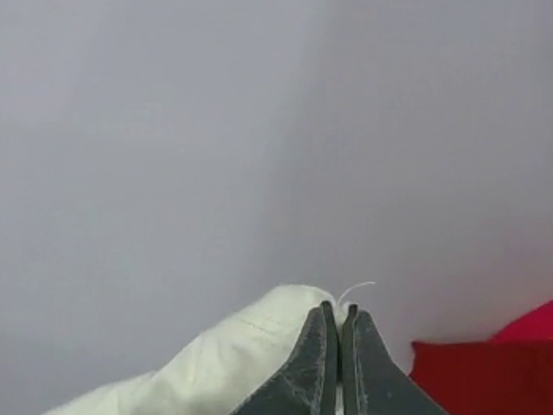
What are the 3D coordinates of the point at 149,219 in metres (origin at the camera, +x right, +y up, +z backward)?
(-0.141, -0.014, -0.723)

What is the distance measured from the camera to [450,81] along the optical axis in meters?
0.66

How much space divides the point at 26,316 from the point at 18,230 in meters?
0.12

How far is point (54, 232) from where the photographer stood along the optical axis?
2.370 ft

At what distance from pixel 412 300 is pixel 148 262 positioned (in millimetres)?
342

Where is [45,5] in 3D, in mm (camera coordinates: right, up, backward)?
(-213, 187, -610)

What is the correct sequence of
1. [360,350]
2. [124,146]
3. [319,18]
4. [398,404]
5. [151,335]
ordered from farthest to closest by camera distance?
[151,335]
[124,146]
[319,18]
[360,350]
[398,404]

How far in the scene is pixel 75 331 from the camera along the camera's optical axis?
31.04 inches

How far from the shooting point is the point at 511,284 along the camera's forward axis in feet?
2.65

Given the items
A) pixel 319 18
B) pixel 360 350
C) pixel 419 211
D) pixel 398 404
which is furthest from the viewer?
pixel 419 211

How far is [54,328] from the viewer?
0.78 meters

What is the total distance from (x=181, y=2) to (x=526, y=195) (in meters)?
0.46

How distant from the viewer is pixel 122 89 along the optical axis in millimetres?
651

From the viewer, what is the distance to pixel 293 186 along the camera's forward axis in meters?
0.71

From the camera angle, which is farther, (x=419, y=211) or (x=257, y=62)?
(x=419, y=211)

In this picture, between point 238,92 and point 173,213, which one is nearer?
point 238,92

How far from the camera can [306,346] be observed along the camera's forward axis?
0.12 m

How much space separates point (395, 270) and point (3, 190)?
1.506 ft

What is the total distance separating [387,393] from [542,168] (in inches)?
27.74

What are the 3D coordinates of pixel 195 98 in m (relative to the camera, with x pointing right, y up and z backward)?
(-0.082, 0.112, -0.660)

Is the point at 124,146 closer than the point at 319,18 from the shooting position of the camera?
No

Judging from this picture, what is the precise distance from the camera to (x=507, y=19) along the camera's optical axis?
634mm

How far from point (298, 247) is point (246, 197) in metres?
0.09
